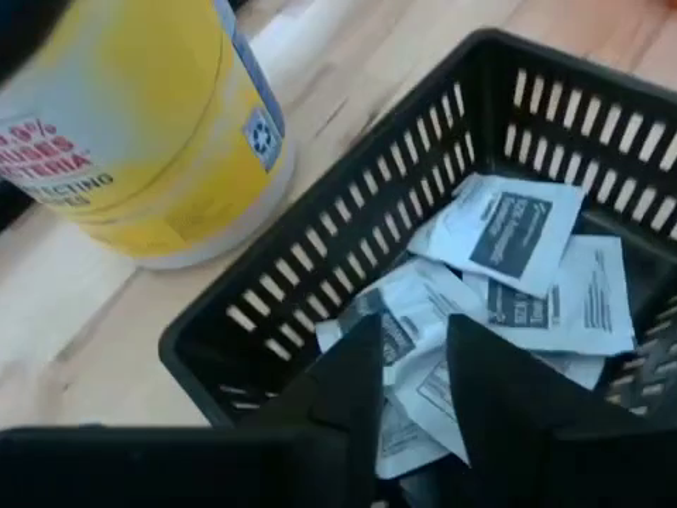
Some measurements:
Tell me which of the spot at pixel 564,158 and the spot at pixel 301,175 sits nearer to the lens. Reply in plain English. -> Checking the spot at pixel 564,158 against the spot at pixel 301,175, the one with less depth is the spot at pixel 564,158.
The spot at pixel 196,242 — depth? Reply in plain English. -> The distance between the lens and the spot at pixel 196,242 is 20.3 centimeters.
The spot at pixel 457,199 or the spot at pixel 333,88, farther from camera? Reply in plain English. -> Between the spot at pixel 333,88 and the spot at pixel 457,199, the one that lies farther from the camera is the spot at pixel 333,88.
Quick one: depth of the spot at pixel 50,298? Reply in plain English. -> From the lens, the spot at pixel 50,298 is about 24.0 centimeters away.
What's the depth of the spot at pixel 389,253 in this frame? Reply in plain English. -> The camera's distance to the spot at pixel 389,253 comes out to 18.2 centimeters.
